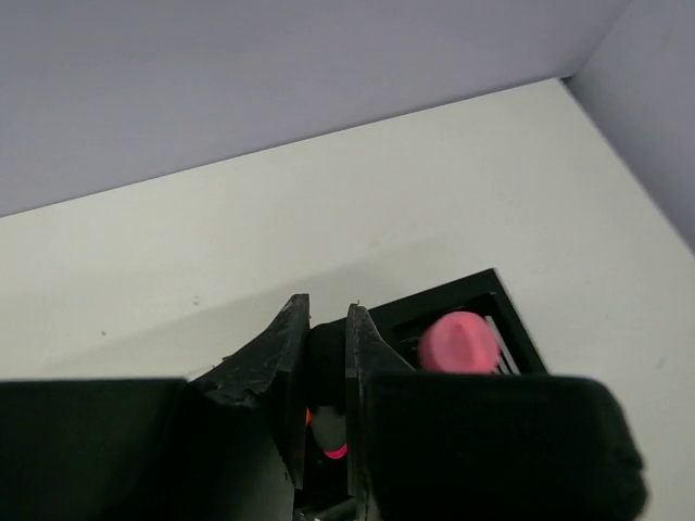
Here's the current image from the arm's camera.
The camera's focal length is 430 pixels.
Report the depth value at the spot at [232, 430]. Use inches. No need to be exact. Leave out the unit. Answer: 2
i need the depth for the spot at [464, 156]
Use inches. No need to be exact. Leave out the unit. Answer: 20
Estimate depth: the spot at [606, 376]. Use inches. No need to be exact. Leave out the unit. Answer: 16
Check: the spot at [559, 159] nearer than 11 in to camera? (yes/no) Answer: No.
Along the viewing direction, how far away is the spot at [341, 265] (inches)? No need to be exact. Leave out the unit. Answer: 17
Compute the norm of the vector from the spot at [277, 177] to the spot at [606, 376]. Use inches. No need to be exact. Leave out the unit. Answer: 15
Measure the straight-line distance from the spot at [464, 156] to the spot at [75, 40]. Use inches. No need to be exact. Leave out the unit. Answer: 15
